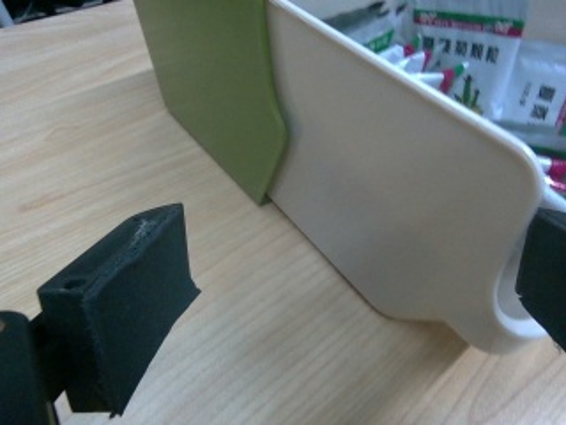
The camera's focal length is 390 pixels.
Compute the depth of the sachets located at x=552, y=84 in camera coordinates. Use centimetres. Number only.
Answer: 16.8
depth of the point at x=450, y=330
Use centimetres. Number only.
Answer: 16.4
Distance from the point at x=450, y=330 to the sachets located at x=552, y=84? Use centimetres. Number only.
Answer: 12.4
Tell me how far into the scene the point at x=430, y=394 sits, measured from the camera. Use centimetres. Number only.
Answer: 14.7
